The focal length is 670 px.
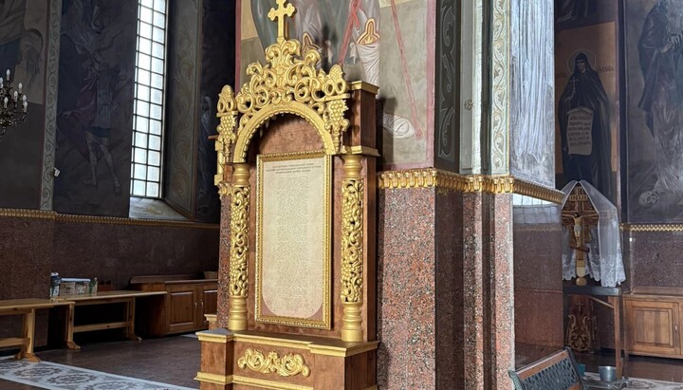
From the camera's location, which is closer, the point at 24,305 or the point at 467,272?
the point at 467,272

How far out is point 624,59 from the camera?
1208 cm

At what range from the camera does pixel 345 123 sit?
4.91 meters

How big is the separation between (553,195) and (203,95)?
33.4 feet

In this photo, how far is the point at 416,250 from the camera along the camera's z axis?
4949mm

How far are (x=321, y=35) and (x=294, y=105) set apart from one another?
82 cm

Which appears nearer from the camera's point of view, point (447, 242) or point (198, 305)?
point (447, 242)

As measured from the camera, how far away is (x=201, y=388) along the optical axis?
17.6 ft

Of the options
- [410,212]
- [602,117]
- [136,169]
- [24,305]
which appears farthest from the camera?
[136,169]

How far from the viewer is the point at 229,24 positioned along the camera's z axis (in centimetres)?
1579

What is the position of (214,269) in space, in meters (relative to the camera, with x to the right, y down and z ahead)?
(-2.84, 1.68, 15.10)

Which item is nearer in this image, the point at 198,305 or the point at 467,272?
the point at 467,272

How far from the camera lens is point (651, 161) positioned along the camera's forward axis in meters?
11.7

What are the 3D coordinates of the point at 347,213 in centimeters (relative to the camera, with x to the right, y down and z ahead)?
(5, 14, 498)

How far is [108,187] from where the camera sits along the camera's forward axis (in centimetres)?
1274

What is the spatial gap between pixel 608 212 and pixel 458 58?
554cm

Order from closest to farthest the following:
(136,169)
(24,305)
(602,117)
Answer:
(24,305) → (602,117) → (136,169)

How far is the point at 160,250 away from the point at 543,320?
9.48 m

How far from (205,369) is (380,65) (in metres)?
2.77

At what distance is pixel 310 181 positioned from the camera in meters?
5.24

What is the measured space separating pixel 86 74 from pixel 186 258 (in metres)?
4.27

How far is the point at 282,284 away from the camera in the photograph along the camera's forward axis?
5.31m

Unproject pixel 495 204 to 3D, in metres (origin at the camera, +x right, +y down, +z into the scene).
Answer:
(1.23, 0.08, 5.39)
